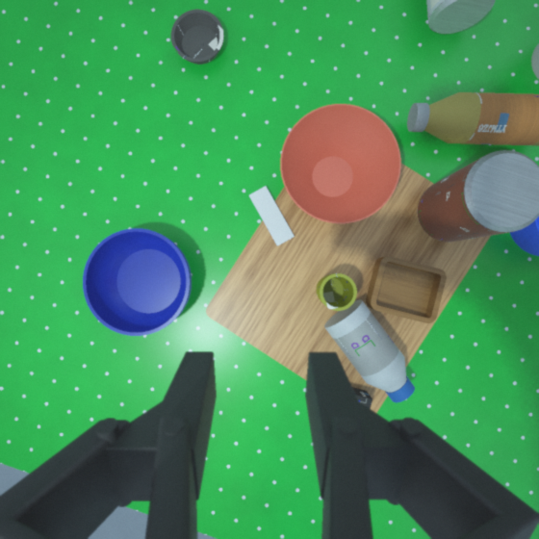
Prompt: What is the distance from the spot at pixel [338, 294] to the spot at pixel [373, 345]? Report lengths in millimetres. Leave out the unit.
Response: 76

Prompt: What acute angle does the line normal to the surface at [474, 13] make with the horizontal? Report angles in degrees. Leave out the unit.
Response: 0

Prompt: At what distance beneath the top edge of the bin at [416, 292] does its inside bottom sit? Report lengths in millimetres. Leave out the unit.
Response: 16

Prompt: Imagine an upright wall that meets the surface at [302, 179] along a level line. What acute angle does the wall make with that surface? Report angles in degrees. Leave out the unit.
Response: 41

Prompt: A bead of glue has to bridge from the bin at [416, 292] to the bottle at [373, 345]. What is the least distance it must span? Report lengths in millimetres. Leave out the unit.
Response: 6

